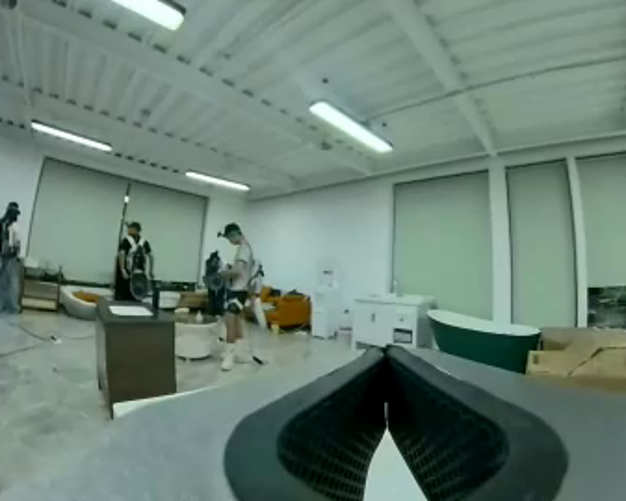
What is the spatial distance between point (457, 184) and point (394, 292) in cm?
183.0

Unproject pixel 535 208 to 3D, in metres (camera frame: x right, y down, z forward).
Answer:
(2.703, -0.447, 2.727)

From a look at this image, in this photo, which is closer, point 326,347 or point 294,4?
point 294,4

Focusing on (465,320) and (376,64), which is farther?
(465,320)

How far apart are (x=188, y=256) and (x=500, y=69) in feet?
21.342

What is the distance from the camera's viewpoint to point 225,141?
4015 mm

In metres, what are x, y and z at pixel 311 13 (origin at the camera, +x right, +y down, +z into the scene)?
(-0.086, -1.638, 1.568)

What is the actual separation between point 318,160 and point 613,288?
450.0 cm

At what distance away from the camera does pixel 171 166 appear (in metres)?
5.351

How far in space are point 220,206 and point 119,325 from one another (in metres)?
5.065

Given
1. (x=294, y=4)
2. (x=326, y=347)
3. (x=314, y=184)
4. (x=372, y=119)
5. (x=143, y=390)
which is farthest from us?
(x=314, y=184)

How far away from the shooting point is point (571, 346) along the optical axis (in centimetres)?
172.5

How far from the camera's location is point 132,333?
1.724 m

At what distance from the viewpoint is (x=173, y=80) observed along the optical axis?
219.9 cm

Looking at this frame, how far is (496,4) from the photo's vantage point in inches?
44.53

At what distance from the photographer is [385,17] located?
58.47 inches

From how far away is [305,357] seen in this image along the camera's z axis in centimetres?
355.9

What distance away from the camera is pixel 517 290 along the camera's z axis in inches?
113.51

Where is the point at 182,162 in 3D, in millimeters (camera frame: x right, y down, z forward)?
(-2482, -1577, 5030)

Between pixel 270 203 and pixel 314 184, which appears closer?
pixel 314 184

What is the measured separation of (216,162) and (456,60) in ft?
13.491

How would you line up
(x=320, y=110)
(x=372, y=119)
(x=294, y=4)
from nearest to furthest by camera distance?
(x=294, y=4)
(x=320, y=110)
(x=372, y=119)

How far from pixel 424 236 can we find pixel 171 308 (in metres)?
5.088
